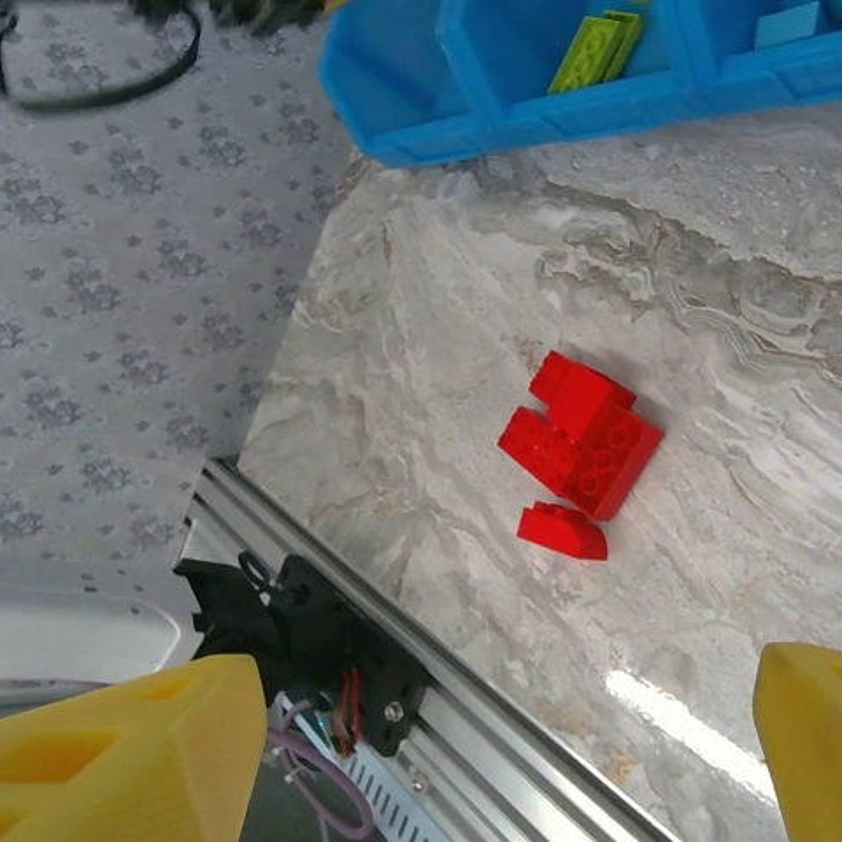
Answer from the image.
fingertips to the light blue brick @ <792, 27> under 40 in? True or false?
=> true
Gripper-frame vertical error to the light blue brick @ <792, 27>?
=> 4.3 in up
